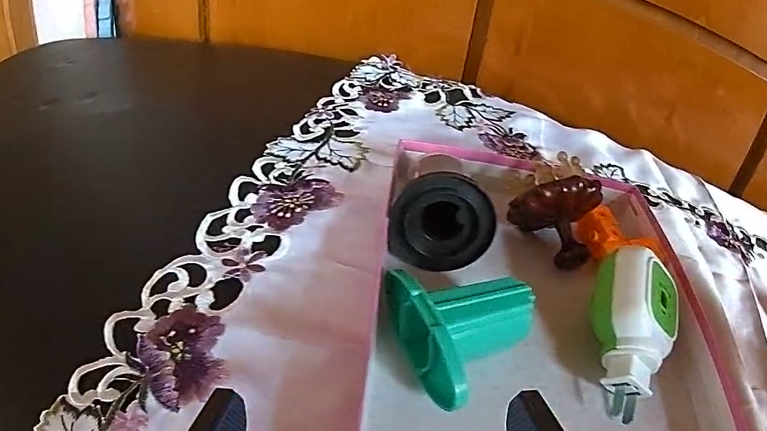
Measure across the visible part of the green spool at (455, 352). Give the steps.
Real span: about 5.6 cm
Edge pixels: (451, 411), (460, 286)
Span in the image = sqrt((460 - 451)^2 + (411 - 286)^2) = 125 px
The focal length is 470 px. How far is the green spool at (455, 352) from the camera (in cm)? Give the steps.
Distance = focal length * real span / span in the image = 470 * 5.6 / 125 = 21.1 cm
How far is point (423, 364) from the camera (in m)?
0.205
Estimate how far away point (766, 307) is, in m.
0.294
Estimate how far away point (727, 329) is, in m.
0.266
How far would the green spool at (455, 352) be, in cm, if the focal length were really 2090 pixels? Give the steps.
Distance = focal length * real span / span in the image = 2090 * 5.6 / 125 = 93.6 cm
